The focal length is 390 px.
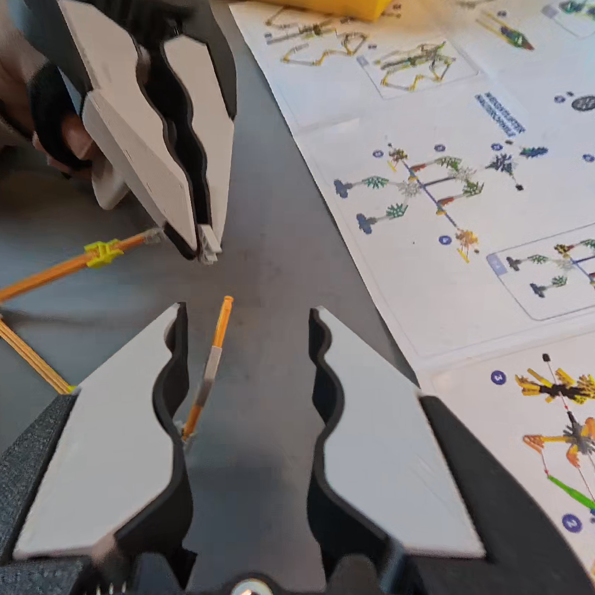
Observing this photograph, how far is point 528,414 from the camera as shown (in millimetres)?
182

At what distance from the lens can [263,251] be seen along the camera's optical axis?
23.6 centimetres

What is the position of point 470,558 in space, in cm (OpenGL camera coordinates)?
(2.7, -4.1, -6.0)

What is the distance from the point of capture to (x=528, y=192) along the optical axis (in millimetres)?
257

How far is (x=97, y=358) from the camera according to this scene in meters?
0.197

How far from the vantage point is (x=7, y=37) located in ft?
0.648

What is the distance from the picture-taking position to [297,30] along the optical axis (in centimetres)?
36.4

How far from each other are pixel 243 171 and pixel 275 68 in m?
0.112

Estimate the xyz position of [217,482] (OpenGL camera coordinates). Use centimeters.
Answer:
(-3.6, -8.4, -16.3)

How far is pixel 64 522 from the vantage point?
56 mm

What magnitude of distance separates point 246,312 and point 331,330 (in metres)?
0.099

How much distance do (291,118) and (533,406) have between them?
23.7 centimetres

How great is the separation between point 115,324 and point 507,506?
0.198m

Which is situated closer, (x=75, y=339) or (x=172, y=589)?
(x=172, y=589)

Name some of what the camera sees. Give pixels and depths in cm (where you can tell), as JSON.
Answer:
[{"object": "yellow connector", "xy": [102, 253], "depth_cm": 20.0}, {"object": "orange rod chain", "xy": [46, 274]}, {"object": "printed instruction sheet", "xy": [518, 213], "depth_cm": 24.8}]

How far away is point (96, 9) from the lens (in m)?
0.160
